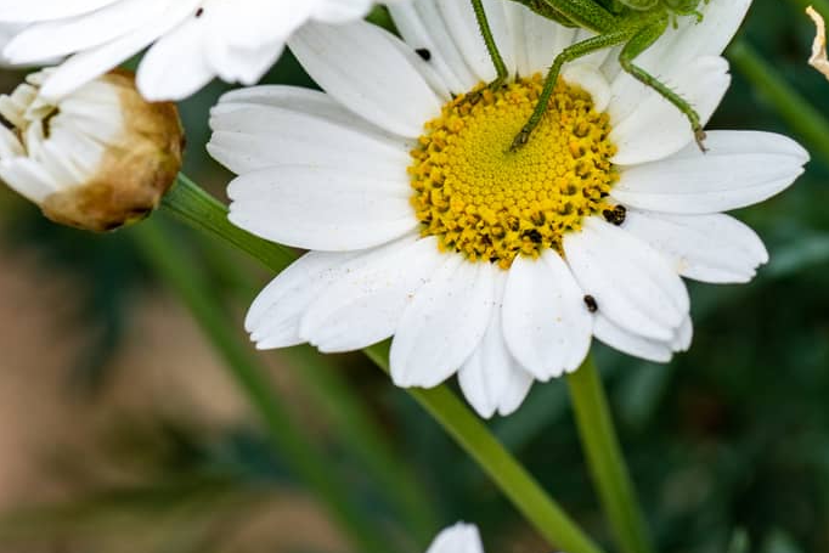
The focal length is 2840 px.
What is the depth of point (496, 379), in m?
0.184
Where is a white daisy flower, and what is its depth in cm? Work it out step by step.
Location: (494, 204)
Edges: (231, 210), (804, 158)
Apparent size = √((804 - 231)² + (210 - 158)²) = 575 px
Actual size ≈ 3.8 cm
Depth = focal length × actual size / apparent size = 2840 × 3.8 / 575 = 18.8 cm
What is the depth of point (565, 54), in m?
0.193
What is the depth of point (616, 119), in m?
0.195
